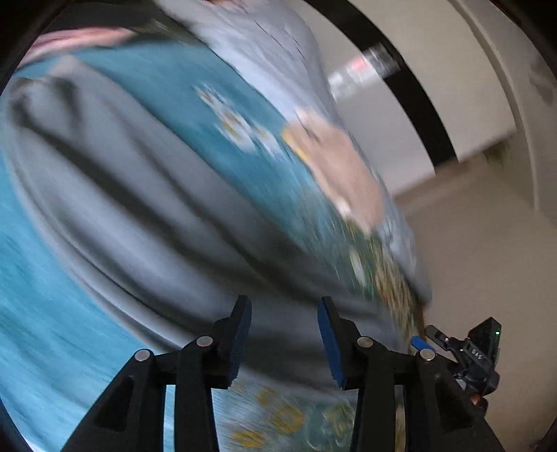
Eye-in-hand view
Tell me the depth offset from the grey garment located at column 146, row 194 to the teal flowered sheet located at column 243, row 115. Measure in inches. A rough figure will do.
About 9in
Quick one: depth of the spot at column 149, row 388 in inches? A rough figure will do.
About 2in
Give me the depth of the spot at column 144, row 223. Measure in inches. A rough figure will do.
About 5in
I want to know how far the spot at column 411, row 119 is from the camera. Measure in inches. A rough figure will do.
About 52in
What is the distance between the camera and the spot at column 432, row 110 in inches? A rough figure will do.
About 47in
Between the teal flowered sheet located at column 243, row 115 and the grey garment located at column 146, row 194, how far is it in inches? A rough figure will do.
About 13in
